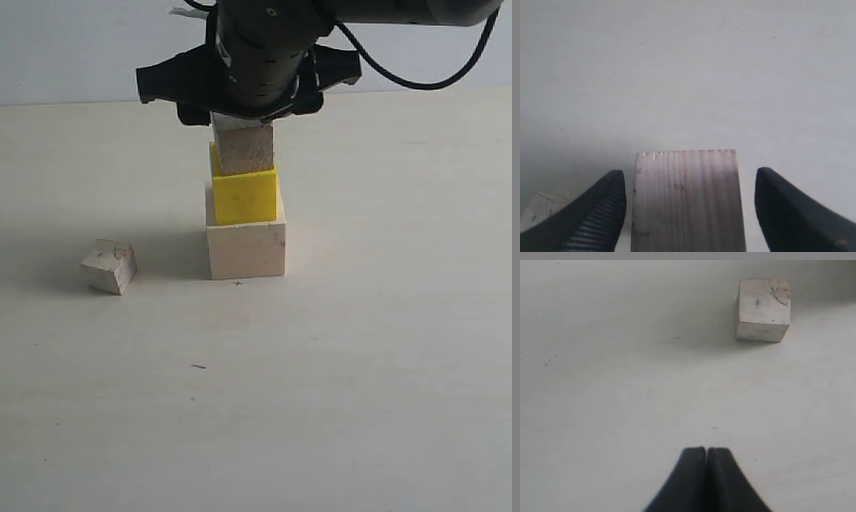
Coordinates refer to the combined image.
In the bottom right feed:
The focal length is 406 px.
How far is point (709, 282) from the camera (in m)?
0.37
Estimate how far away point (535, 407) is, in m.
0.33
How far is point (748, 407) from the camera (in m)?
0.33
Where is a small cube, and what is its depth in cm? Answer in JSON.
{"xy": [765, 310], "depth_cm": 31.8}
